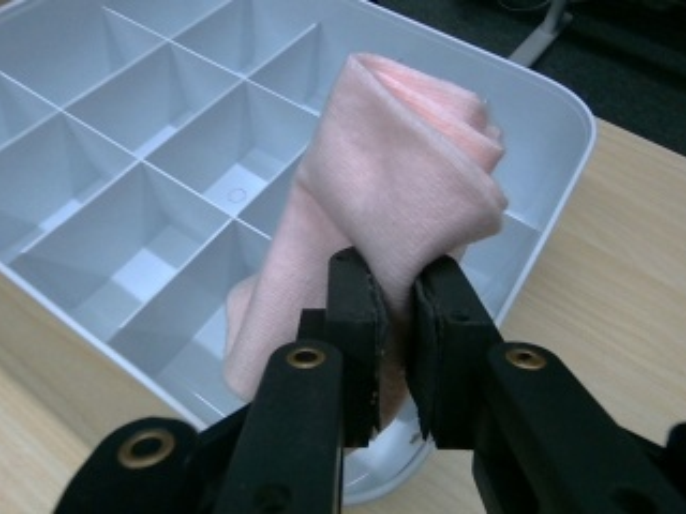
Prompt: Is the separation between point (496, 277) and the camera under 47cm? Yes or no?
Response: Yes.

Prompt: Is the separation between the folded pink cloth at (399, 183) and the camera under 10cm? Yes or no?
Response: Yes.

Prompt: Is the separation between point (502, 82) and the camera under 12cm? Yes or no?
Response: No.

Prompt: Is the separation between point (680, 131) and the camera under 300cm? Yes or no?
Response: Yes.

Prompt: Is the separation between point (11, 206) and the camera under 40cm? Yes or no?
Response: Yes.

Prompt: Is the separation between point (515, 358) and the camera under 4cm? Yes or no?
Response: No.

